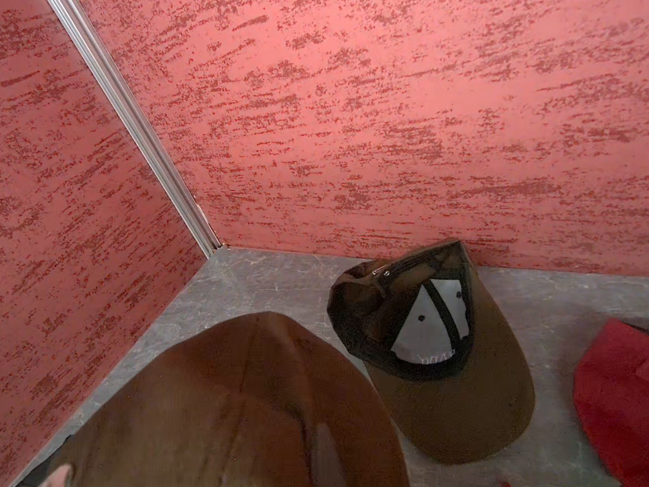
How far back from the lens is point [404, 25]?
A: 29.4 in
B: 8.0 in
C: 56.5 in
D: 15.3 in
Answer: D: 15.3 in
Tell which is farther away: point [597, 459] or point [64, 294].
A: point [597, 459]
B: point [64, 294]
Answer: B: point [64, 294]
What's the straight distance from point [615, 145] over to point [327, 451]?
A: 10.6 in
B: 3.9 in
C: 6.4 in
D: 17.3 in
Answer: D: 17.3 in
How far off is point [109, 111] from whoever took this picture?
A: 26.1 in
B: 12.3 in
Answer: A: 26.1 in
